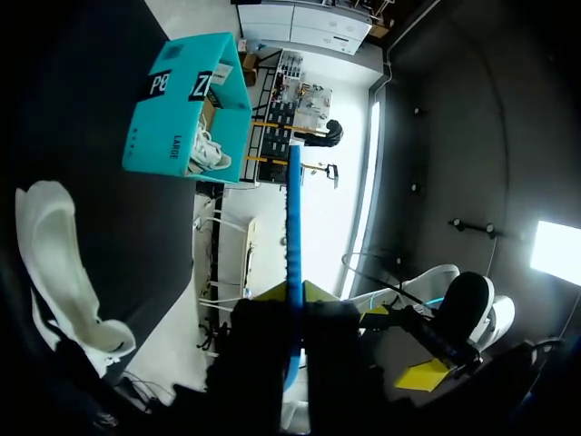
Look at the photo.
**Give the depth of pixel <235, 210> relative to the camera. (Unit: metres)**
3.111 metres

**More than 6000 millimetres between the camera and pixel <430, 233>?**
no

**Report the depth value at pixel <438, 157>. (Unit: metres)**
2.365 metres

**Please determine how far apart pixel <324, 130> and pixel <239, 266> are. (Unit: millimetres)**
2869 millimetres

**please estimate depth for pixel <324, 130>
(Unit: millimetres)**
3120 millimetres

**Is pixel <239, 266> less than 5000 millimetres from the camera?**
yes

